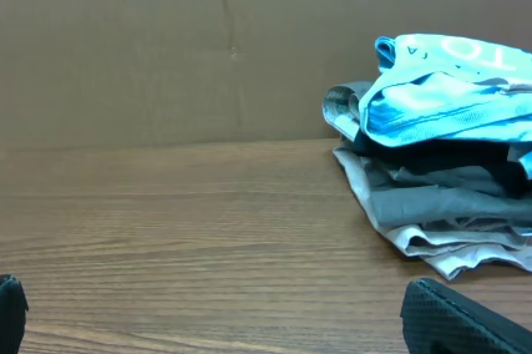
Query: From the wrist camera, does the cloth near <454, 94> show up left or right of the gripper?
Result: right
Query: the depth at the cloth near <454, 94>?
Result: 0.323 m
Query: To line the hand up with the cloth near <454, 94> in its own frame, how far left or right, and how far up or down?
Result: 0.192 m right; 0.022 m down
